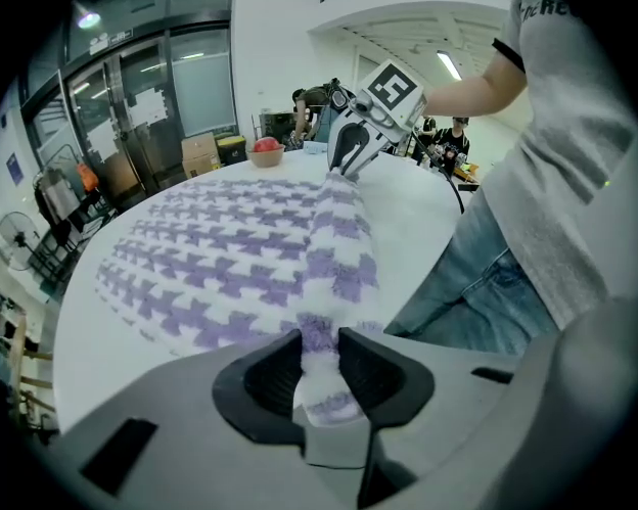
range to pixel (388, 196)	32.9 cm.
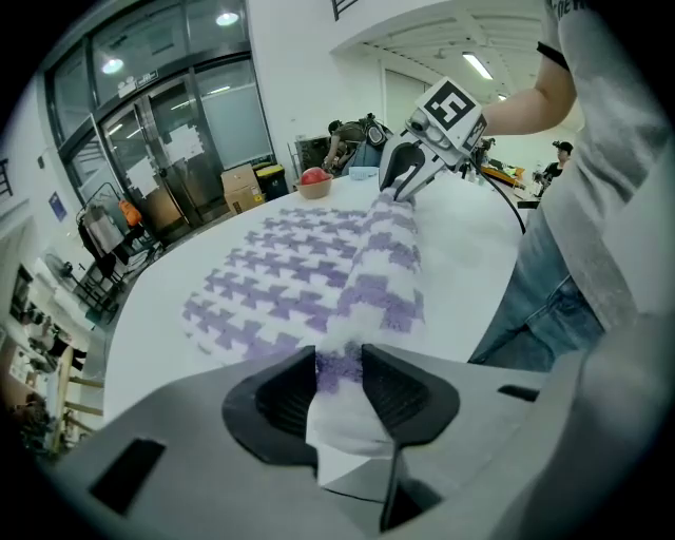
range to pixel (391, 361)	7.8 cm.
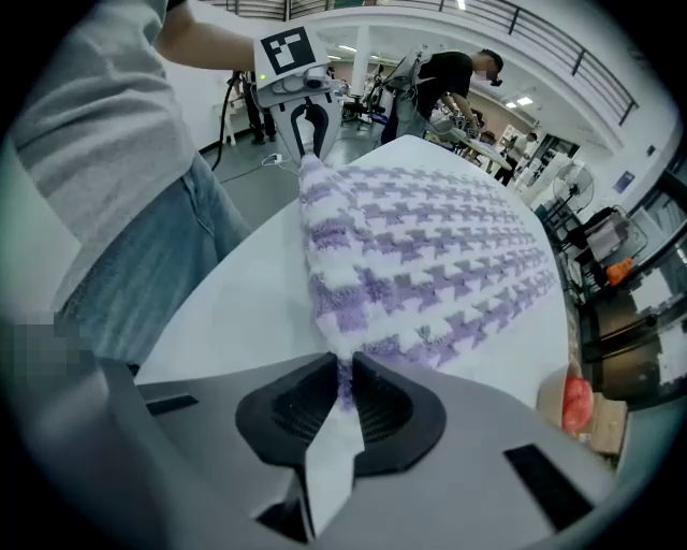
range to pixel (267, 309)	14.7 cm.
